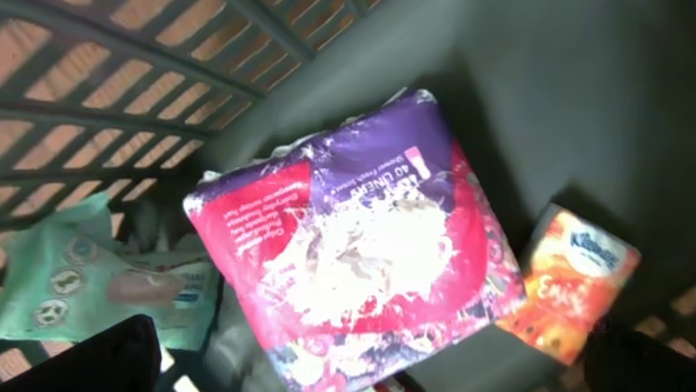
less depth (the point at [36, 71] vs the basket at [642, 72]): the point at [36, 71]
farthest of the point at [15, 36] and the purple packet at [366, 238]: the purple packet at [366, 238]
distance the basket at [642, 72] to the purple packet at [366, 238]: 17.8 cm
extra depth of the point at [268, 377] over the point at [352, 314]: 8.2 cm
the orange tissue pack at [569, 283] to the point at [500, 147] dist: 8.3 cm
